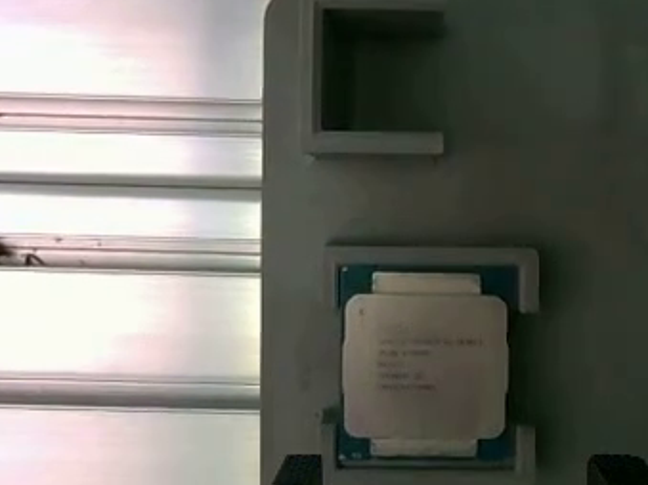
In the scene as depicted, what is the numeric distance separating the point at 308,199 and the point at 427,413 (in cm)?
6.6

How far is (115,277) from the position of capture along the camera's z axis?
0.225m

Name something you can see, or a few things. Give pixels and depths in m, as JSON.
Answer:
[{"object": "cpu", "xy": [427, 365], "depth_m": 0.198}]

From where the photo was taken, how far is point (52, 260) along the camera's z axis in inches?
9.01

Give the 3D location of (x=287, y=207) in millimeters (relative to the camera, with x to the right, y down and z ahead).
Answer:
(-10, -10, 212)

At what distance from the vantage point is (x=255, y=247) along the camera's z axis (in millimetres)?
221

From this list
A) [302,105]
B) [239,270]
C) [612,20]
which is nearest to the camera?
[302,105]

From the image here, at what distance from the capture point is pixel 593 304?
207mm

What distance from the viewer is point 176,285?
223 mm

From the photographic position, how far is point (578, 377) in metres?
0.210

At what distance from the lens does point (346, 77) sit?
0.204m

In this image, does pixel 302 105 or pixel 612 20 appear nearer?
pixel 302 105

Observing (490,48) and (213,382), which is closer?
(490,48)

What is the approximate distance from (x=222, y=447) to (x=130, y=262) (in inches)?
2.34

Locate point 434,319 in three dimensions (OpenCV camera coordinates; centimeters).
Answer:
(2.9, 2.0, 19.7)

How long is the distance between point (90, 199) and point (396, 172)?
8.8cm

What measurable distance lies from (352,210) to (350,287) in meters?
0.023

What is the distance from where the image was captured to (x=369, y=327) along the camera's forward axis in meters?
0.199
